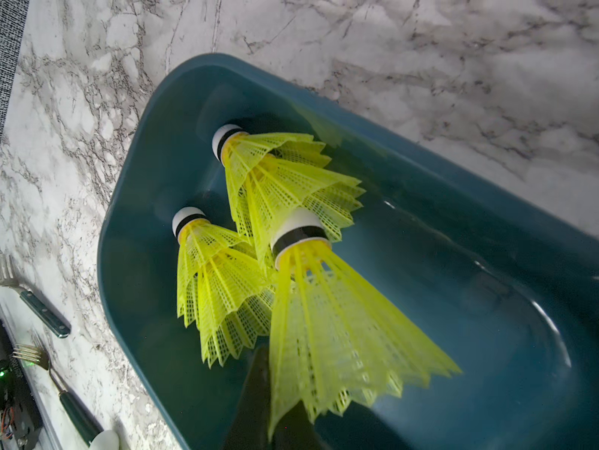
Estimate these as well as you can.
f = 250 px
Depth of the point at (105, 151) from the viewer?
25.3 centimeters

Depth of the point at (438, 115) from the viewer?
14.1 centimeters

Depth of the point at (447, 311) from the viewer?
13.7 centimeters

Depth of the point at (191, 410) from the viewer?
13.5 centimeters

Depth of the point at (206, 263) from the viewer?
14.6 centimeters

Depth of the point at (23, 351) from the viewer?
30.8 centimeters

